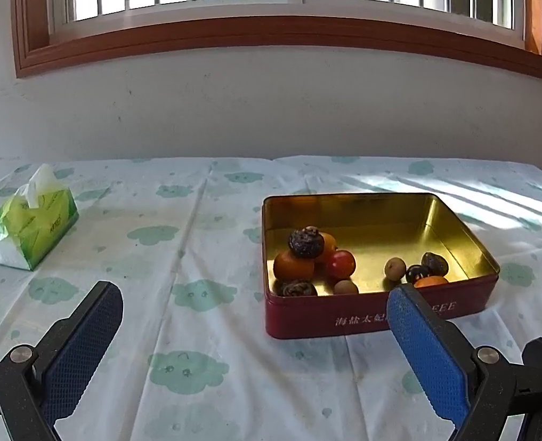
How far back from the surface at x=266, y=277 is the surface at x=64, y=13 along the optical axis, in cm?
Answer: 40.1 cm.
Distance of the surface at x=147, y=408 from the lens, in cm?
Answer: That's 21.0 cm.
Tell me if the surface at x=514, y=184 is beyond 130 cm from the camera. True or false?
Answer: false
Could you work out the distance between the surface at x=514, y=184 and the surface at x=64, y=13, in cm?
Answer: Close to 124.2 cm.
How much distance separates the camera from the surface at x=509, y=206, in cm?
Answer: 46.9 cm or so.
i need the depth for the surface at x=288, y=211
[cm]
Answer: Approximately 41.1 cm.
Find out if the surface at x=298, y=56 is farther than 42 cm from the camera
True or false?
Answer: true
